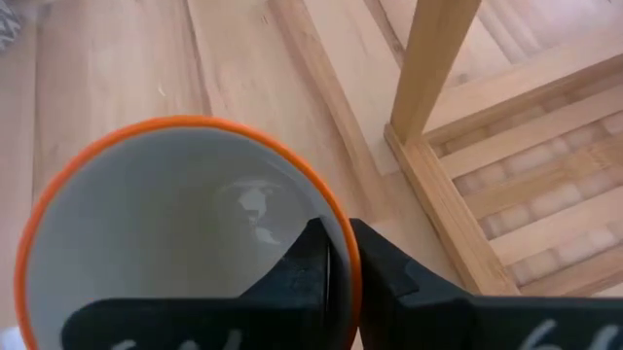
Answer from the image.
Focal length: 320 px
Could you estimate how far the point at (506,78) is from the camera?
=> Maybe 18.8 cm.
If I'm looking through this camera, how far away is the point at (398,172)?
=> Looks like 18.6 cm.
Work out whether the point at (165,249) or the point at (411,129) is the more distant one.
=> Probably the point at (411,129).
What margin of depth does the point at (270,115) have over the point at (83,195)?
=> 12.1 cm behind.
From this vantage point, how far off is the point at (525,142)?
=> It's 18.5 cm away.
